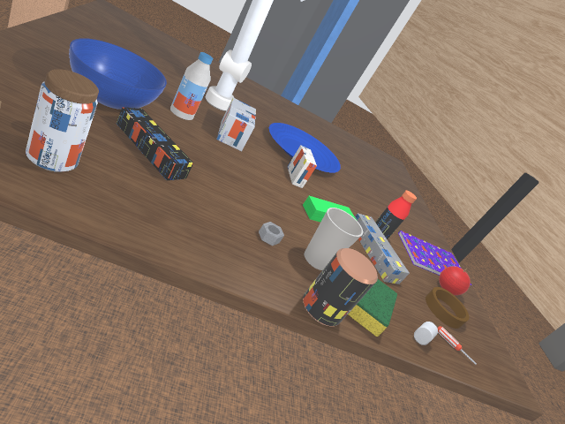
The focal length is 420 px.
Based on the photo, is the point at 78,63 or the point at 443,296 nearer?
the point at 78,63

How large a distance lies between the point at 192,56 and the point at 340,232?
0.944 m

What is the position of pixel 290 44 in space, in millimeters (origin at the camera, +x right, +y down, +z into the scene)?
(43, -959, 2406)

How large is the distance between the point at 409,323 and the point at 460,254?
194.5 cm

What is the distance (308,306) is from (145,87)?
0.609 metres

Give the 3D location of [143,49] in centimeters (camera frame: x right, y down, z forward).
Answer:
(-39.9, -46.7, 120.4)

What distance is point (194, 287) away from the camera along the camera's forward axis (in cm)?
60.9

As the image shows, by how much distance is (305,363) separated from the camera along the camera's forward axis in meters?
1.461

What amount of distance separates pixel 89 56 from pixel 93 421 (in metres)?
0.823

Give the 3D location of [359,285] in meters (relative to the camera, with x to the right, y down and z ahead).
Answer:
(0.113, 0.108, 0.615)

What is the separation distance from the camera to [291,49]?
2422mm

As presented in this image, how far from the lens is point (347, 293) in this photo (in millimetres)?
624

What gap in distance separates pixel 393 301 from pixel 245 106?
59.1 cm

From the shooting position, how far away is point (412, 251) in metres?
1.033

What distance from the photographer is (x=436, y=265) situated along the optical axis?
103.9 cm

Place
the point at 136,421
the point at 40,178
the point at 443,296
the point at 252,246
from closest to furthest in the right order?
1. the point at 40,178
2. the point at 252,246
3. the point at 443,296
4. the point at 136,421

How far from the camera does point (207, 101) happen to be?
1.133 meters

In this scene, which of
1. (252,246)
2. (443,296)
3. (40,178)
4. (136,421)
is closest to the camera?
(40,178)

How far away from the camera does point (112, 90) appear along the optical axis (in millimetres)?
786

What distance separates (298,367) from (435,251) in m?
0.639

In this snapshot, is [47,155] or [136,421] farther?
[136,421]

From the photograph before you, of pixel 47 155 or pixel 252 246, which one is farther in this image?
pixel 252 246

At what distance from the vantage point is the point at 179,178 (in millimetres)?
775
